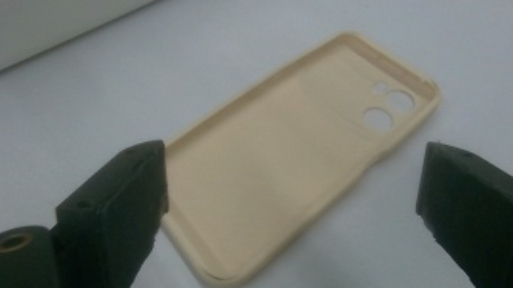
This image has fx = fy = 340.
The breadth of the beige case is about 0.083m.
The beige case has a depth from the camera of 0.184m.
